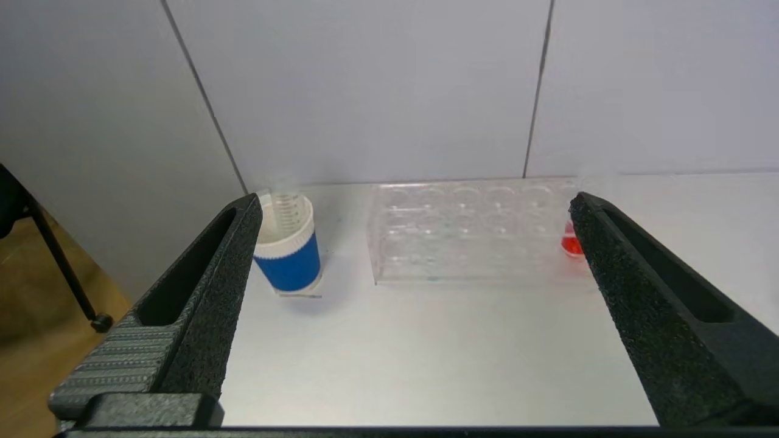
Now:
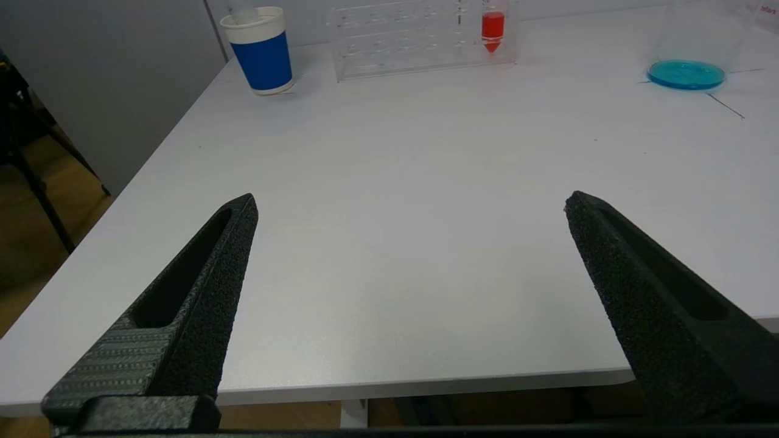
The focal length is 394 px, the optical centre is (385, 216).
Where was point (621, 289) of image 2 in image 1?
on the gripper
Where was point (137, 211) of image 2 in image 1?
out of view
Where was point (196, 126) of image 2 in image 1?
hidden
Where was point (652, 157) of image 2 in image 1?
out of view
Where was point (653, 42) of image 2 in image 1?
out of view
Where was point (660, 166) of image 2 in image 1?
out of view
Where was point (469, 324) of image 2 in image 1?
out of view
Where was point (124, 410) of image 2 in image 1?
on the gripper
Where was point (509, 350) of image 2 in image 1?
out of view
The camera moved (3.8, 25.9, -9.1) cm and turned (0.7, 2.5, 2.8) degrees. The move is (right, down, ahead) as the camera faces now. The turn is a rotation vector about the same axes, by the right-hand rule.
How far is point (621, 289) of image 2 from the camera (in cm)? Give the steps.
Match in image 1: it moves with the camera, so can't triangulate
Depth by eye ≈ 9.3 cm
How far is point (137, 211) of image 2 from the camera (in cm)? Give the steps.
Match in image 1: out of view, so can't triangulate
Depth by eye ≈ 36.0 cm
